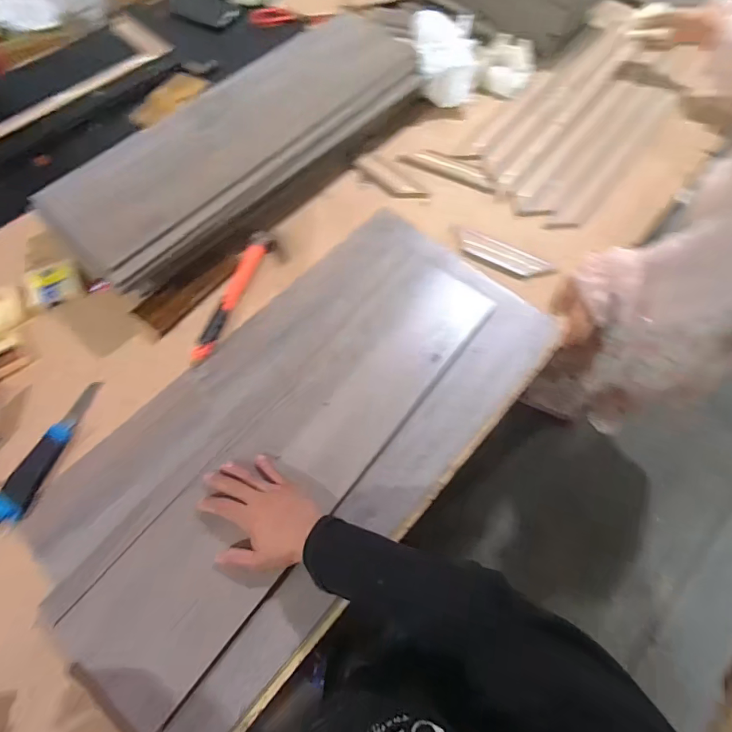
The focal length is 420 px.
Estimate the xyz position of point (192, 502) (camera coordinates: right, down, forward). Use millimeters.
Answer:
(-213, 168, 523)

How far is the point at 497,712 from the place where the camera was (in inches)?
11.18

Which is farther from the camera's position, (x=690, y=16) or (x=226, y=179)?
(x=690, y=16)

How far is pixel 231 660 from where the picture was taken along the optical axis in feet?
1.58

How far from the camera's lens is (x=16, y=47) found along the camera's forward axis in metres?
1.49

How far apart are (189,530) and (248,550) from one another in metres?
0.08

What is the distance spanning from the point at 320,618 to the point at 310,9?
1301 millimetres

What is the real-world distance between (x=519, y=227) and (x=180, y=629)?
757 millimetres

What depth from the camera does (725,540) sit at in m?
1.38

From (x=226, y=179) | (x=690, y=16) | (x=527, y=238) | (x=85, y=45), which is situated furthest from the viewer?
(x=85, y=45)

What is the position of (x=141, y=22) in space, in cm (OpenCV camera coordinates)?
(-50.4, -77.3, 94.3)

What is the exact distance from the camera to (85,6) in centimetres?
165.0

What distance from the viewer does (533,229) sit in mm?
726

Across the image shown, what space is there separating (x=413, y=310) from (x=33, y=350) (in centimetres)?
56.8

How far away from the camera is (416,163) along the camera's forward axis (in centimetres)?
80.5

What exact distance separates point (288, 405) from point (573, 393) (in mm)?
848

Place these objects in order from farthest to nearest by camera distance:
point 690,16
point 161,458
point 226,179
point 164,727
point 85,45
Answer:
point 85,45
point 690,16
point 226,179
point 161,458
point 164,727

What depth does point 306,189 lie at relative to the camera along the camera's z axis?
0.76 meters

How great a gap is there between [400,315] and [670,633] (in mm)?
1325

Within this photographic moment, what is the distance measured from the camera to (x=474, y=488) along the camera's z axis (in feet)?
4.35

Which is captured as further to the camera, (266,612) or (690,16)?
(690,16)

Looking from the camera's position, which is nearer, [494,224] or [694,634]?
[494,224]

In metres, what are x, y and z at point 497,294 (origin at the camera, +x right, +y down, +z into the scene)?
(0.210, -0.116, 0.678)
